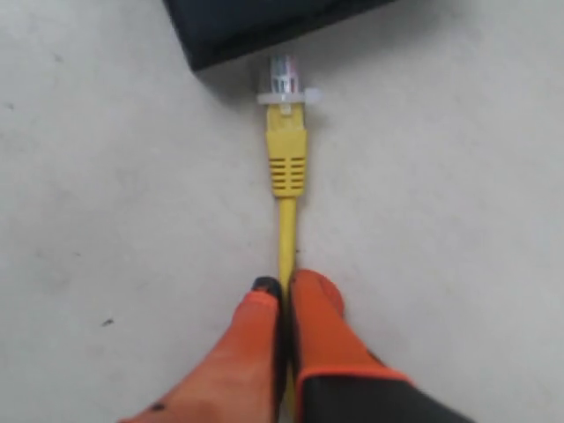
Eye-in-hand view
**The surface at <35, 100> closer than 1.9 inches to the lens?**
no

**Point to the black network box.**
<256, 21>

